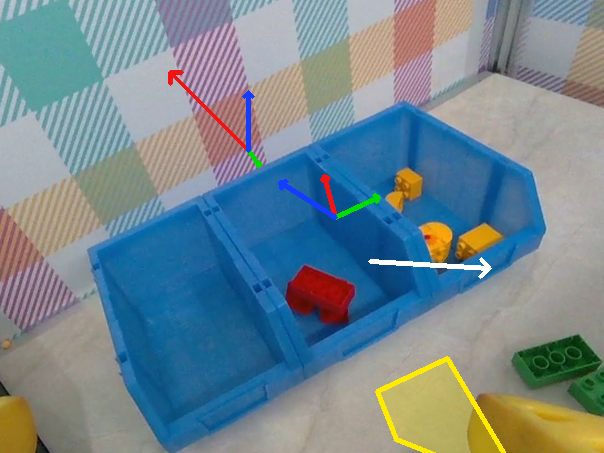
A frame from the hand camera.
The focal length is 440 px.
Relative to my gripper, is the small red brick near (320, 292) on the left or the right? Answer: Right
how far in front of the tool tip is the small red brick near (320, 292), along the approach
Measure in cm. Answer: 34.3 cm
